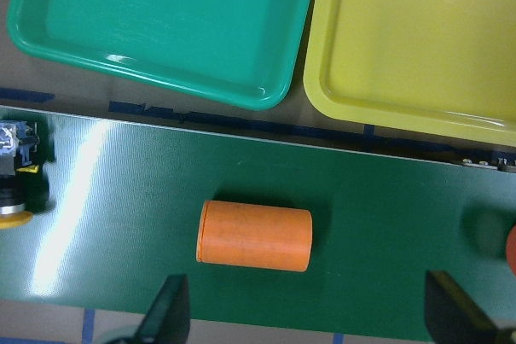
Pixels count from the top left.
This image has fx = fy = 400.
Q1. Break down the path from the hand to the green tray @ <60, 46> into its three gripper-frame parts. Use millimeters. Use a full sentence.
A1. The move that takes the tool tip to the green tray @ <60, 46>, in its own frame, is 202 mm left, 118 mm up and 202 mm forward.

Q2. Which way is the orange cylinder @ <254, 235> from the gripper, left or right? Use a full sentence.
A2. To center on the orange cylinder @ <254, 235>, the arm must translate left.

Q3. What is the distance that the fingertips are from the dark green conveyor belt @ <384, 191> (millimeters)? Use a full sentence.
A3. The straight-line distance between the gripper tips and the dark green conveyor belt @ <384, 191> is 178 mm.

Q4. what correction lines the end effector up with the yellow-capped button @ <17, 182>? horizontal and vertical
Use millimeters. Use a full sentence.
A4. Lining the jaws up with the yellow-capped button @ <17, 182> requires a translation of 203 mm left and 11 mm up.

Q5. Tool tip moves 240 mm along its heading. Still short of the yellow-capped button @ <17, 182> afterwards?
A5. No.

